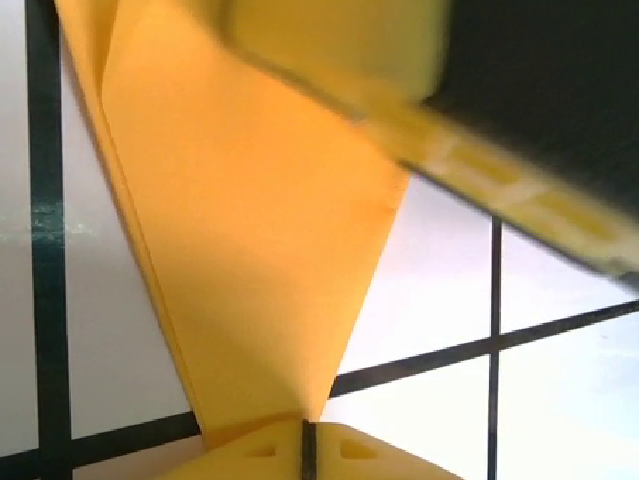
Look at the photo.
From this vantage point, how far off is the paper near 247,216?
3 in

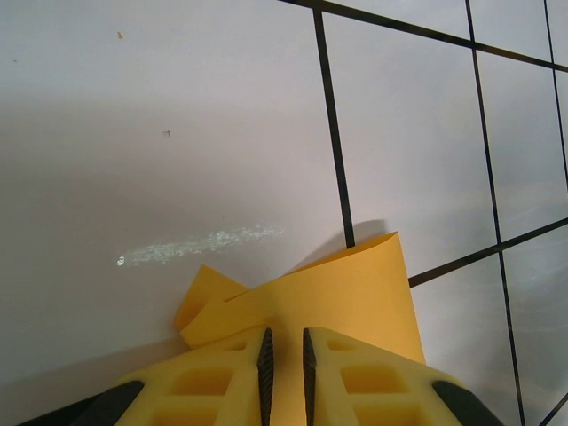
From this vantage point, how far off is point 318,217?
4 in

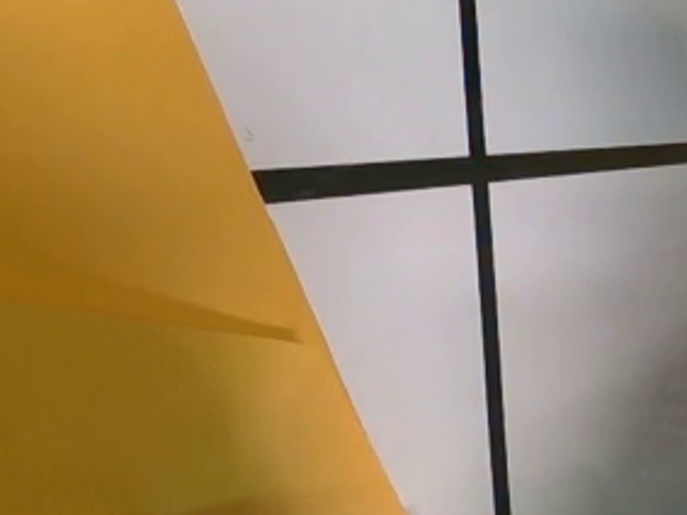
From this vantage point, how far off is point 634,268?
7 in

